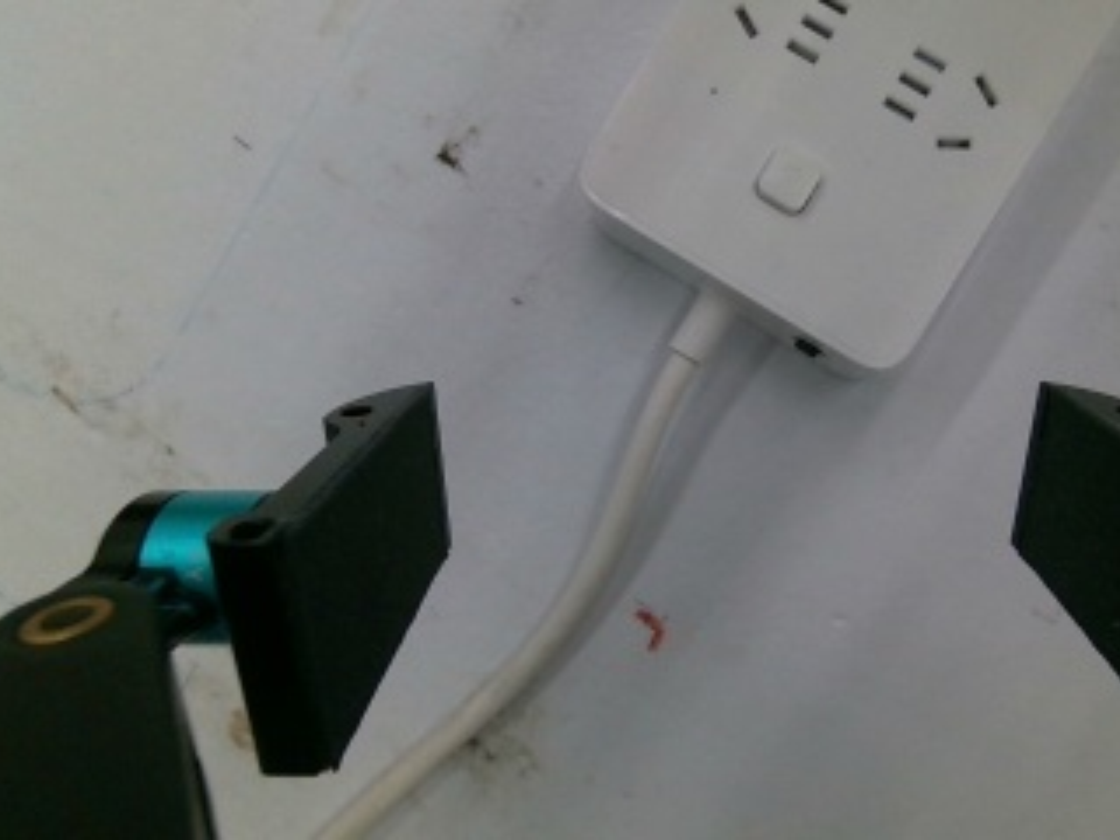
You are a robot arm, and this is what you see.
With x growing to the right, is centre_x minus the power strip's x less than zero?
yes
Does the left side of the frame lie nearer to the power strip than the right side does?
no
